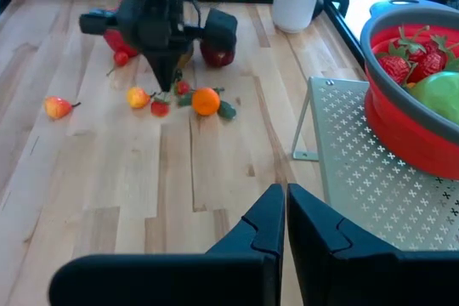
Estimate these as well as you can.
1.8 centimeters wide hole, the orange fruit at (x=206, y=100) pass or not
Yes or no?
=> no
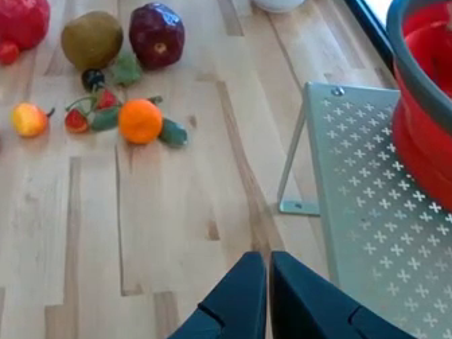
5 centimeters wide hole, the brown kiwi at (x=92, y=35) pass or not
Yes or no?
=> no
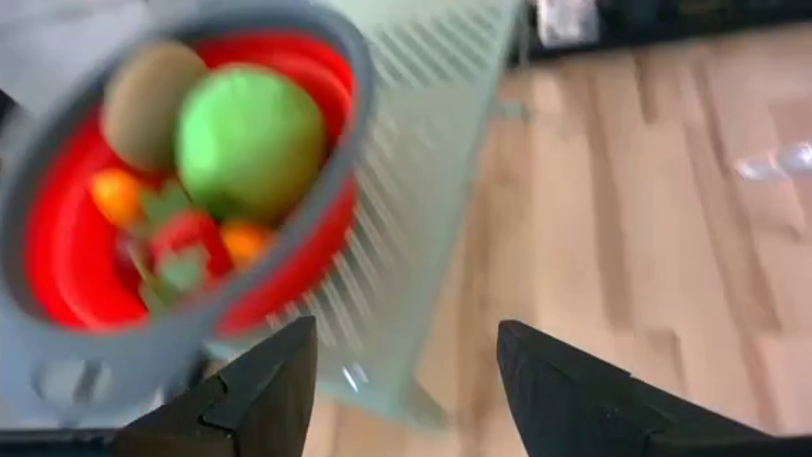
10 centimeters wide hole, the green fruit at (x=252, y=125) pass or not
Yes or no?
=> yes
